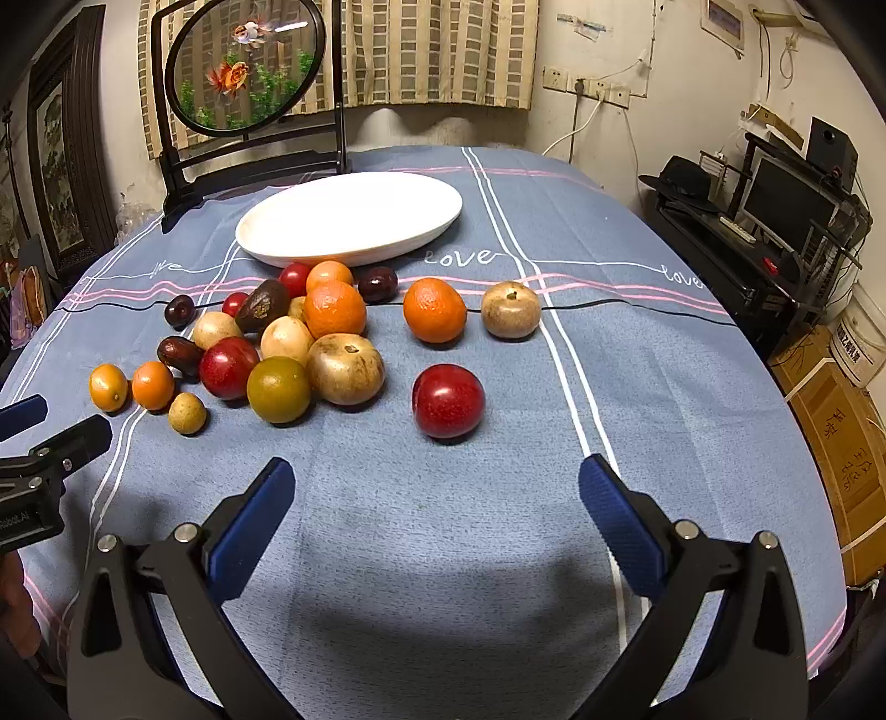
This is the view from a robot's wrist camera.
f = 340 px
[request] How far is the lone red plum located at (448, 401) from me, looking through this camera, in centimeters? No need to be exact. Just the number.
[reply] 16
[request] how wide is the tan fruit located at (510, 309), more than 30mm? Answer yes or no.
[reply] yes
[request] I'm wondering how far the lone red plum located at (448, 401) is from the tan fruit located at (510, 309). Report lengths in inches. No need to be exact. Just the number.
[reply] 3
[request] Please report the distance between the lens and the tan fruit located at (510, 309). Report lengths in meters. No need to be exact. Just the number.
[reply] 0.22
